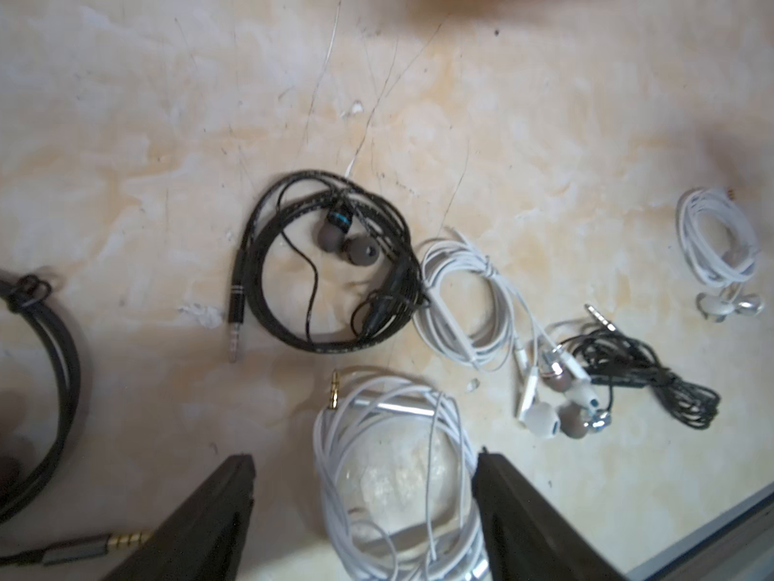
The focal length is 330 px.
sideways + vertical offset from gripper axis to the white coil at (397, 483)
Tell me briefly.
The gripper should go 0.015 m right and 0.048 m down.
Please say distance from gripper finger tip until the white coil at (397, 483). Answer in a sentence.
The straight-line distance between the gripper tips and the white coil at (397, 483) is 0.058 m.
